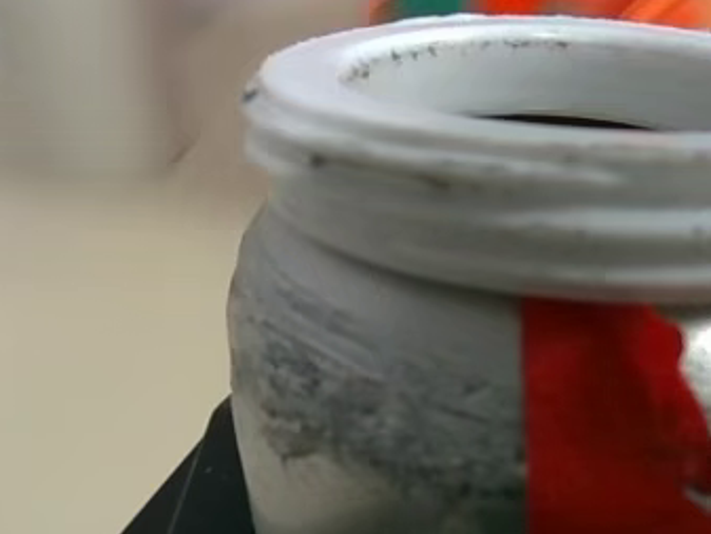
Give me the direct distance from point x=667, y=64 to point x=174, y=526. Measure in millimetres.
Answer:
54 millimetres
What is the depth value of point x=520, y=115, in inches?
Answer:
2.8 inches
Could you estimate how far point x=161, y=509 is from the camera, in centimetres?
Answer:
6.8 centimetres
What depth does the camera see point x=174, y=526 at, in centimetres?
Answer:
6.6 centimetres
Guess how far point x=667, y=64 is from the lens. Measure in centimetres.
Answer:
6.7 centimetres
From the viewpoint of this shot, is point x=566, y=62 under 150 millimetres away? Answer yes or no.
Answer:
yes
